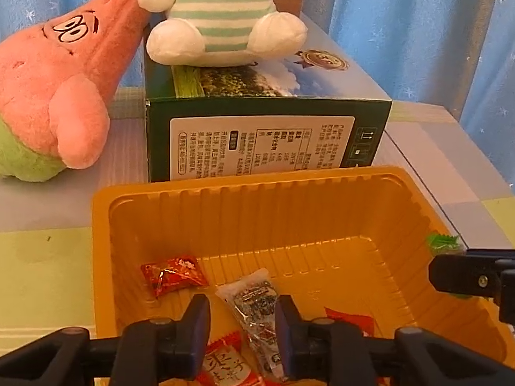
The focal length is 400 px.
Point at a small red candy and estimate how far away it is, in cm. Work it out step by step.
Position in the image: (173, 276)
Edge pixels: (146, 282), (201, 270)
Size in the image = √((201 − 146)² + (282 − 270)²) = 56 px
Physical size ≈ 4.4 cm
Depth = focal length × physical size ÷ size in the image = 400 × 4.4 ÷ 56 = 31.4 cm
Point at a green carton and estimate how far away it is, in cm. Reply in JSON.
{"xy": [266, 135], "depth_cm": 31.5}
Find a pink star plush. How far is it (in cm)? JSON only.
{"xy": [62, 82], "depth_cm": 32.0}
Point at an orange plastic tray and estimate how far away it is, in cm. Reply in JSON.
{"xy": [234, 200], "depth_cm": 31.6}
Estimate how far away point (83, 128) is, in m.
0.309
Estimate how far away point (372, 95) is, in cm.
32.0
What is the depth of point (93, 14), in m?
0.349
